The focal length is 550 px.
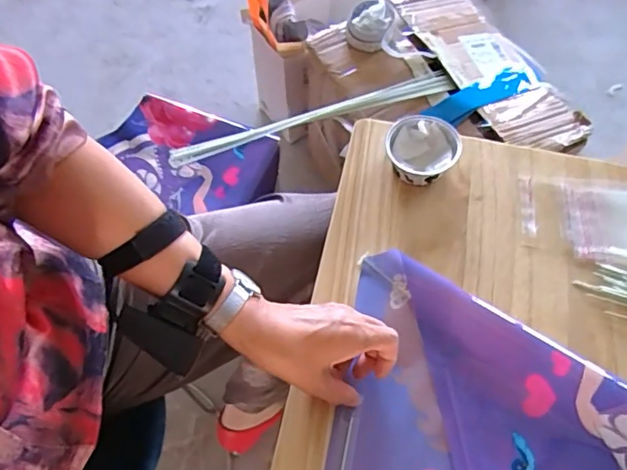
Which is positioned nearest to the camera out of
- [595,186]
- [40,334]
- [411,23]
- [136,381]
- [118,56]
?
[40,334]

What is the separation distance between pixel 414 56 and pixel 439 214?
0.462m

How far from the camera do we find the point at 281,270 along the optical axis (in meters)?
0.624

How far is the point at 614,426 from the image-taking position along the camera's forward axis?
0.494 meters

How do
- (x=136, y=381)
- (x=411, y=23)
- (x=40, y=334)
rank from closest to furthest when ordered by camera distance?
(x=40, y=334) < (x=136, y=381) < (x=411, y=23)

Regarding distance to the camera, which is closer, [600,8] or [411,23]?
[411,23]

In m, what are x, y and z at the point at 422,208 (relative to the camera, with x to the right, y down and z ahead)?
(0.125, -0.030, 0.628)

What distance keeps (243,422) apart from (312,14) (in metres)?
0.941

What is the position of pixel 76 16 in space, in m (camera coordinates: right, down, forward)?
(-0.691, -0.637, 1.600)

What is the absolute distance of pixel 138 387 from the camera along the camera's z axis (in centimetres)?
58.5

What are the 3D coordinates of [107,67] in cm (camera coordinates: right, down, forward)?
(-55.8, -45.3, 148.8)

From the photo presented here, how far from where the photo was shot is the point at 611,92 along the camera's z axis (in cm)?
142.5

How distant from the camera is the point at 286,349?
452 mm

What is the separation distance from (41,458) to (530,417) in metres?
0.413

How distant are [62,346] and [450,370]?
0.341 m

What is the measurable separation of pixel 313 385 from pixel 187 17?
1.386m

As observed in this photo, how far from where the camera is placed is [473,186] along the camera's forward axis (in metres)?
0.631

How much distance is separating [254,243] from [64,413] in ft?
0.871

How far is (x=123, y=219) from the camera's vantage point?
424mm

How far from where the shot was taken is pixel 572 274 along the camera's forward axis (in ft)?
1.932

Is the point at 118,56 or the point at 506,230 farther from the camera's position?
the point at 118,56

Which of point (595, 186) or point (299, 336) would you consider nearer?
point (299, 336)

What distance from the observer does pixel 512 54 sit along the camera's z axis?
1058 millimetres
